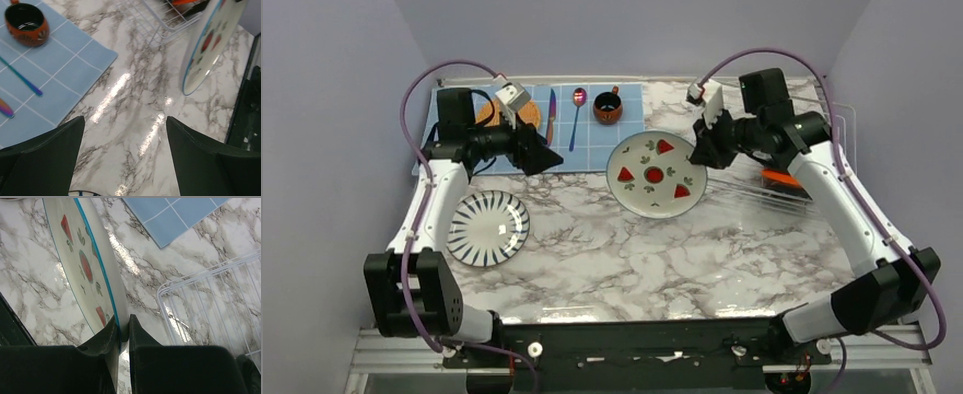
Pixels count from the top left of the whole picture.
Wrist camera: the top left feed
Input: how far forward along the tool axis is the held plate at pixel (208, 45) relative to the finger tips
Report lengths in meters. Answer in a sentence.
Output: The forward offset of the held plate at pixel (208, 45) from the gripper's fingertips along the gripper's axis is 0.184 m.
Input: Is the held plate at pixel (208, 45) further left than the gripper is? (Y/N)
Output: N.
